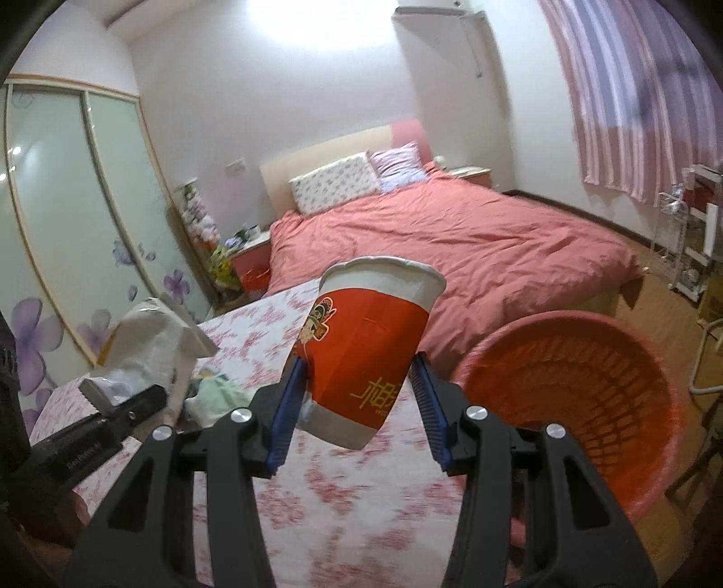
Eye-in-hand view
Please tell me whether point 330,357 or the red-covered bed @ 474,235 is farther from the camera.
The red-covered bed @ 474,235
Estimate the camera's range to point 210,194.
212.9 centimetres
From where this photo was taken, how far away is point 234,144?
199.1 centimetres
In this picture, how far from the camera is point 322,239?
160.5 centimetres
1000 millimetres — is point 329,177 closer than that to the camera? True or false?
False
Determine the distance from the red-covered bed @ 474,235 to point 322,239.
87.0 centimetres
